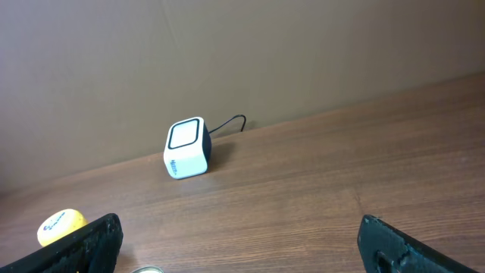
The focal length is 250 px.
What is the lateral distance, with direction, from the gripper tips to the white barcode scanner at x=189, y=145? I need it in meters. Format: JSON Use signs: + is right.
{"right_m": -0.107}

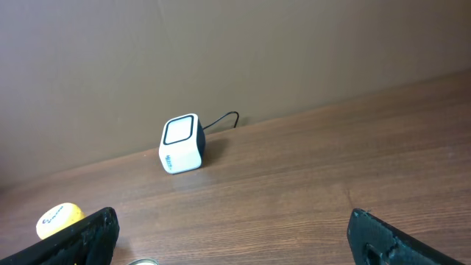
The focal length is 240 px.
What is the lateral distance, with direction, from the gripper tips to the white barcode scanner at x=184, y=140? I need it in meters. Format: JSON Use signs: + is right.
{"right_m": -0.108}

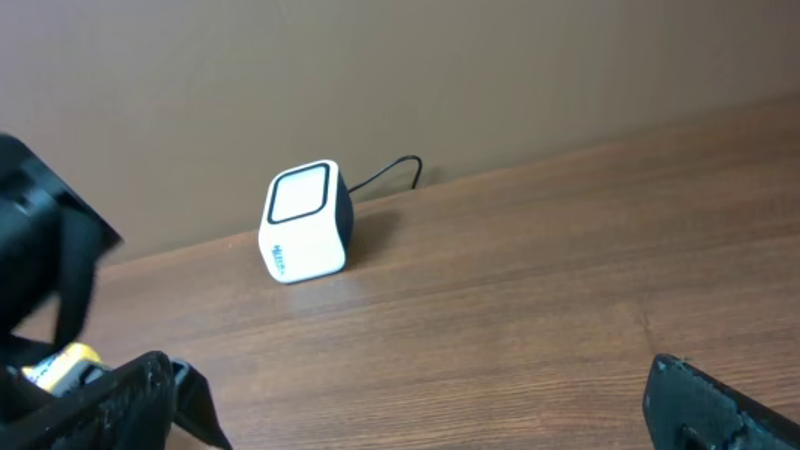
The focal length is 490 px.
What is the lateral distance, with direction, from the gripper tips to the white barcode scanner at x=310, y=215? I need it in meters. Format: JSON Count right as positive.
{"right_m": -0.107}

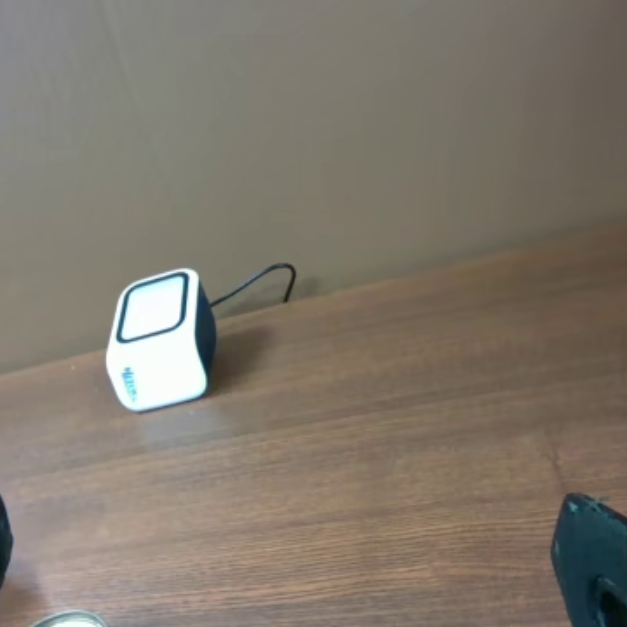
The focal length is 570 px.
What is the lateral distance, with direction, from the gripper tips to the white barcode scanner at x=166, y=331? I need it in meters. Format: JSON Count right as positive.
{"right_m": -0.108}

